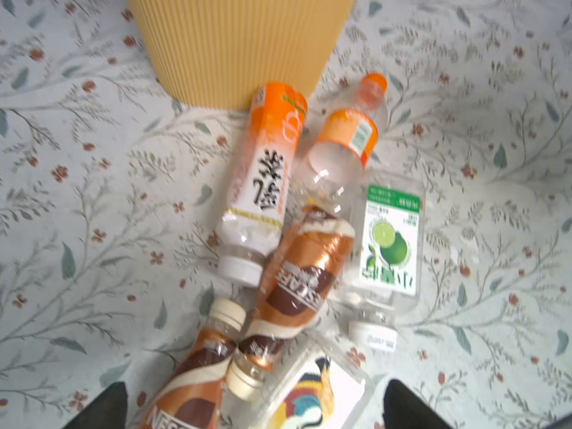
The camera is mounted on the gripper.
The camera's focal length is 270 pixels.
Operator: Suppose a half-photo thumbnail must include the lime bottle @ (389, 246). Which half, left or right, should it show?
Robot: right
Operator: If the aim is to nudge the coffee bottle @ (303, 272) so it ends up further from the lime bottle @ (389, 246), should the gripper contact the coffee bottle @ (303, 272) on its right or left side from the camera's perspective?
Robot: right
